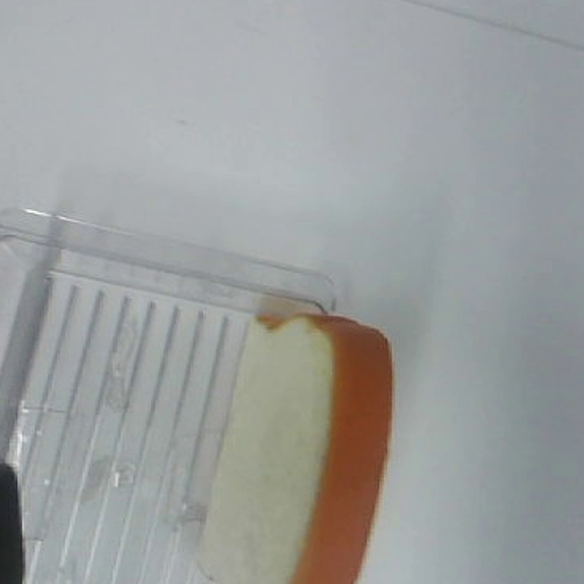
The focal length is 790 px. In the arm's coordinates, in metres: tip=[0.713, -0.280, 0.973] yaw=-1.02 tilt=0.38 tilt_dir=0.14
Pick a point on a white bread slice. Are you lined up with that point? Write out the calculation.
White bread slice: pixel (303, 448)
Going straight down, the gripper lands at: (226, 383)
Error right in the picture ≈ 0.015 m
Error up in the picture ≈ -0.008 m
Picture right, in the arm's axes = (cos(yaw), sin(yaw)) = (cos(-1.02), sin(-1.02)) = (0.523, -0.852)
Picture up, in the arm's axes = (-sin(yaw), cos(yaw)) = (0.852, 0.523)
Move = error right × picture right + error up × picture up = 0.015 × (0.523, -0.852) + (-0.008) × (0.852, 0.523) = (0.001, -0.017) m
Target = tip + move = (0.713, -0.280) + (0.001, -0.017) = (0.714, -0.297) m
Length of the move = √(0.001² + (-0.017)²) = 0.017 m
Lined up (within 0.02 m)? 0.017 < 0.02, so yes
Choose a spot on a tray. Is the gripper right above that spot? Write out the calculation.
Tray: pixel (103, 340)
Going straight down, the gripper lands at: (226, 383)
Error right in the picture ≈ -0.053 m
Error up in the picture ≈ 0.019 m
Picture right, in the arm's axes = (cos(yaw), sin(yaw)) = (cos(-1.02), sin(-1.02)) = (0.523, -0.852)
Picture up, in the arm's axes = (-sin(yaw), cos(yaw)) = (0.852, 0.523)
Move = error right × picture right + error up × picture up = -0.053 × (0.523, -0.852) + 0.019 × (0.852, 0.523) = (-0.012, 0.055) m
Target = tip + move = (0.713, -0.280) + (-0.012, 0.055) = (0.701, -0.225) m
Length of the move = √((-0.012)² + 0.055²) = 0.056 m
Lined up (within 0.02 m)? 0.056 ≥ 0.02, so no
